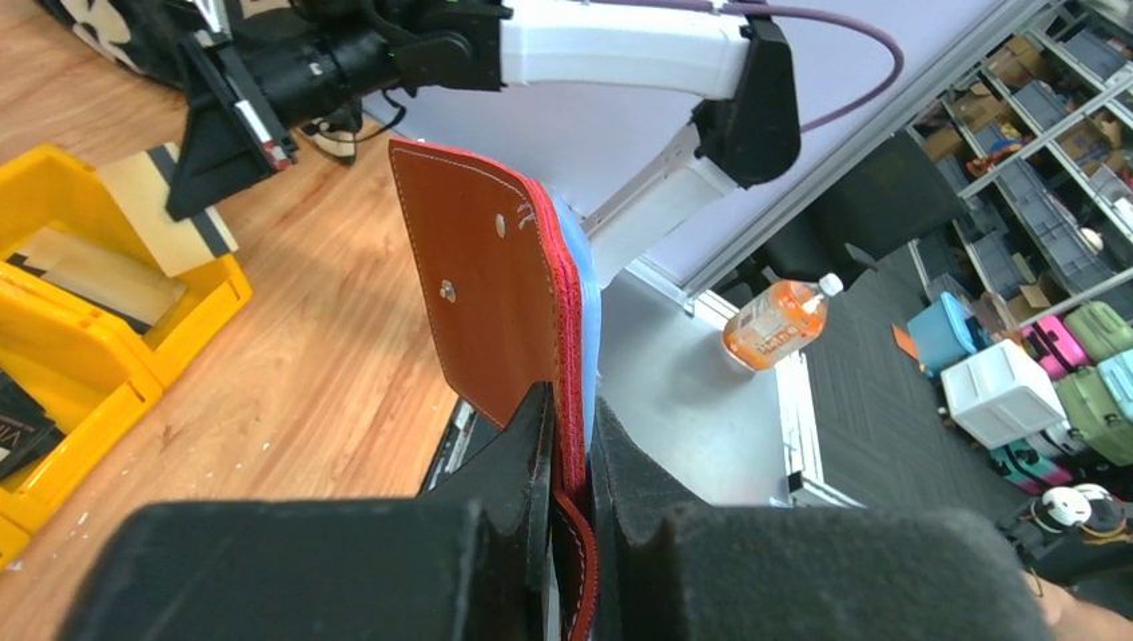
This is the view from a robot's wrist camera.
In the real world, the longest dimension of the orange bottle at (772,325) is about 20.7 cm.
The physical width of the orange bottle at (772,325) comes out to 10.6 cm.
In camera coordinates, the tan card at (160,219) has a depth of 41.0 cm.
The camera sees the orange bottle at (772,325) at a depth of 90.0 cm.
